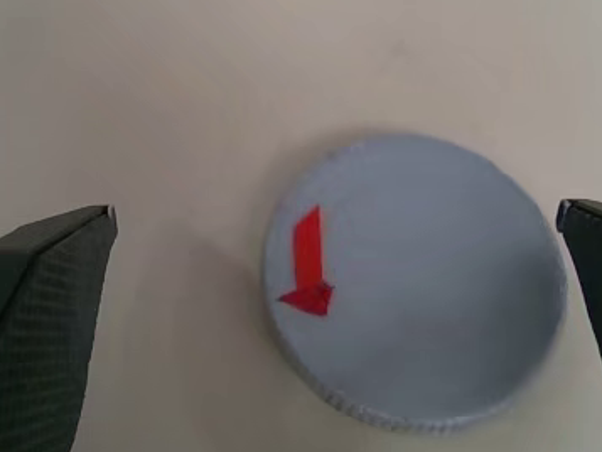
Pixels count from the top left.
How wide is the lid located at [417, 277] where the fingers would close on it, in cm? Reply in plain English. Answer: Edge to edge, the lid located at [417, 277] spans 4.9 cm.
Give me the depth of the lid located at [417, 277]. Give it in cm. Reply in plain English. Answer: Relative to the camera, the lid located at [417, 277] sits at a depth of 11.0 cm.
